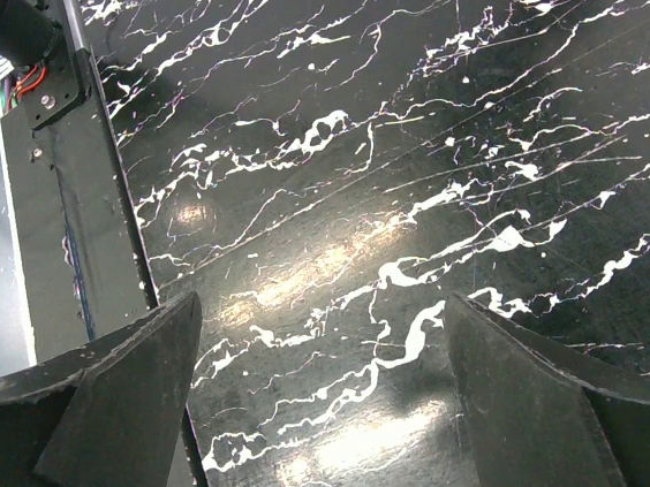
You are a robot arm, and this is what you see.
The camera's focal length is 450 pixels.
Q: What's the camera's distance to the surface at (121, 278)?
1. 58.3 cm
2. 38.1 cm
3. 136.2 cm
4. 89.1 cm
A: 2.
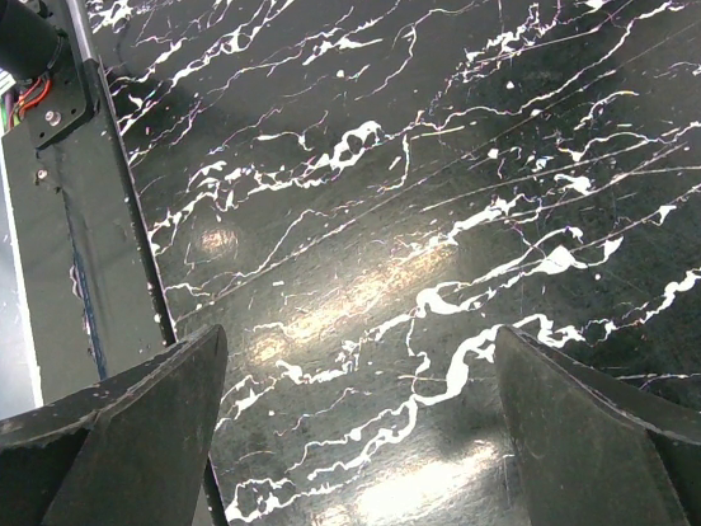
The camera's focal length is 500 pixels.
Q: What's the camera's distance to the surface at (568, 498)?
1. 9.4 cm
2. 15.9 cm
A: 1.
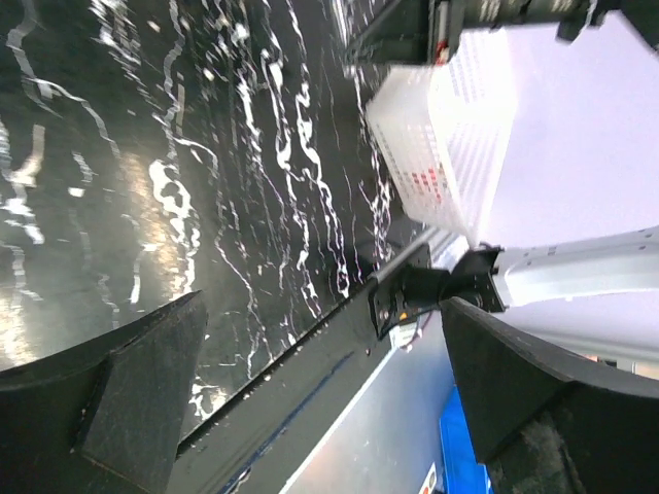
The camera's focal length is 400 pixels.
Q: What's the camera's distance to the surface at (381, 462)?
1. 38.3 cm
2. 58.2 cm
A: 2.
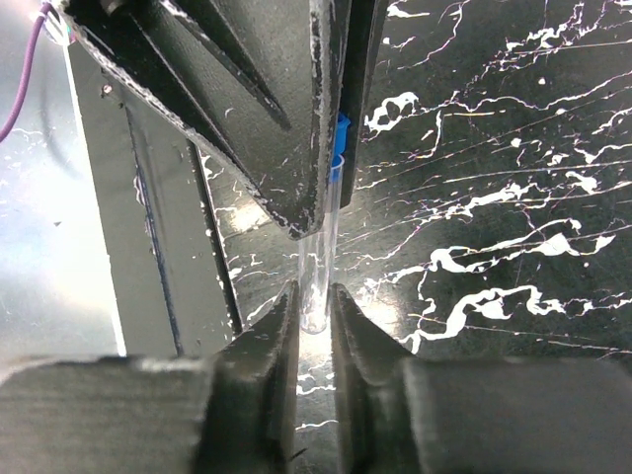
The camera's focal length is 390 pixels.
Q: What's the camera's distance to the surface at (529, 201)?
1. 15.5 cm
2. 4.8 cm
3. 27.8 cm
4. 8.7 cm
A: 3.
